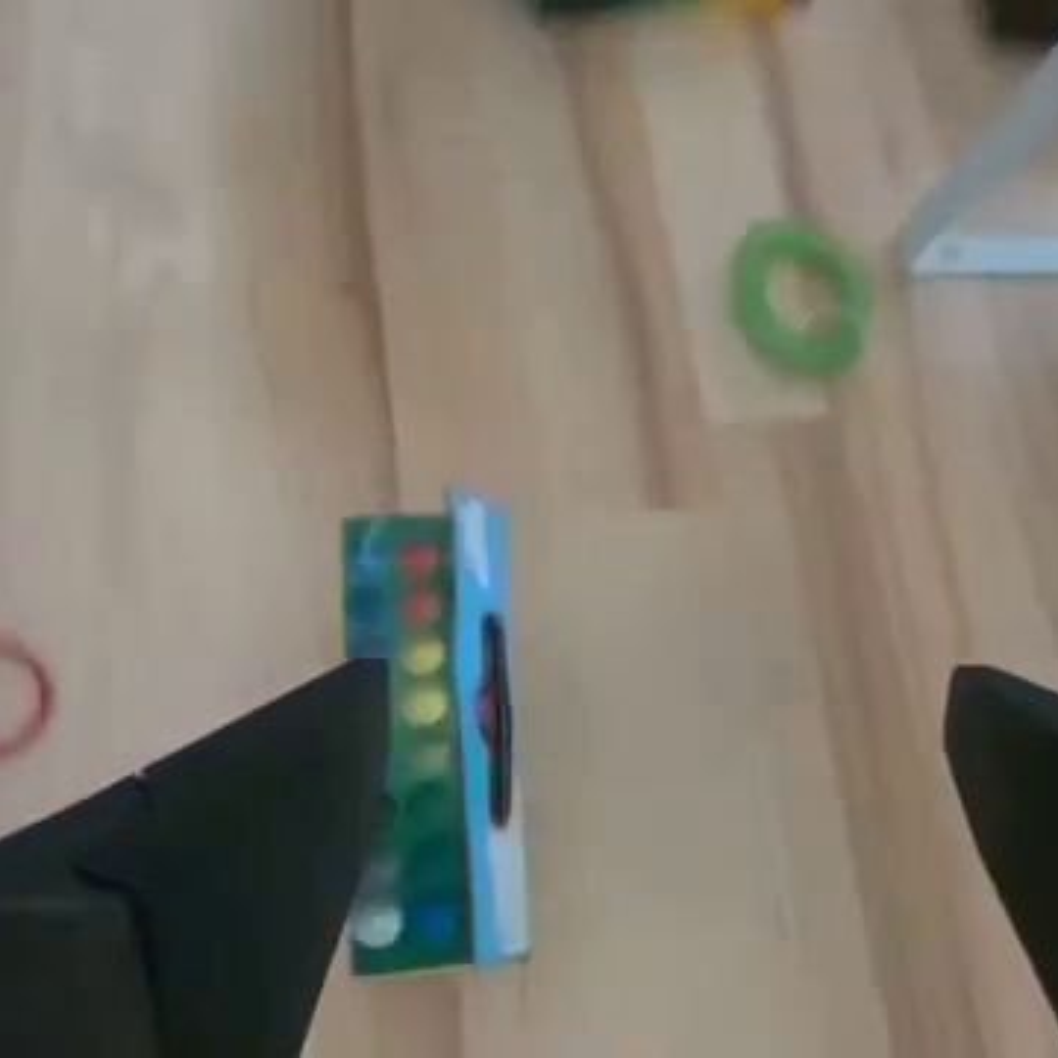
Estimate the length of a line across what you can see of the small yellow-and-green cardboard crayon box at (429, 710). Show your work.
True size: about 7.1 cm
Edges: (420, 514), (441, 969)
Size in pixels = sqrt((441 - 420)^2 + (969 - 514)^2) = 455 px
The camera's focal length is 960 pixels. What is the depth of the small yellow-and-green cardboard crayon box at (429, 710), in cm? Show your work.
Depth = focal length * true size / size in pixels = 960 * 7.1 / 455 = 15.0 cm
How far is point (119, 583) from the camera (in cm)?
23.8
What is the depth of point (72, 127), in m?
0.27
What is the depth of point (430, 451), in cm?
26.7
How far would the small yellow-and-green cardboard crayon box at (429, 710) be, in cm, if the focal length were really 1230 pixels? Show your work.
Depth = focal length * true size / size in pixels = 1230 * 7.1 / 455 = 19.2 cm
